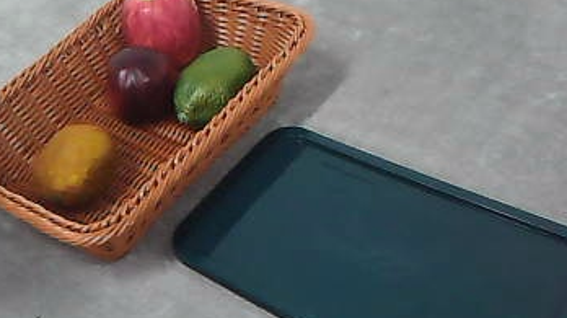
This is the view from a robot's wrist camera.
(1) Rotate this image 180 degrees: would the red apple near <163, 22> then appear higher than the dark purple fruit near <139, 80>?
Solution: no
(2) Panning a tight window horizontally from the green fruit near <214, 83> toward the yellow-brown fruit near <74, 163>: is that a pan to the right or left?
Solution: left
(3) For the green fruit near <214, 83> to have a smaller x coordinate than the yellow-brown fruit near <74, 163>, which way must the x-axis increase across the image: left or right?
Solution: left
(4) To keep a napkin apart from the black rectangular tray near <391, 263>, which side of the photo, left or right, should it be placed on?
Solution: left
